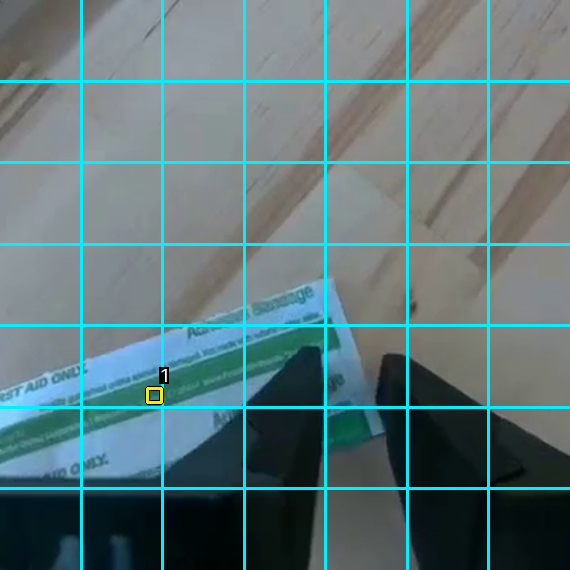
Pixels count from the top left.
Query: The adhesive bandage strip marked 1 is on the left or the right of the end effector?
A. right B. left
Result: B.
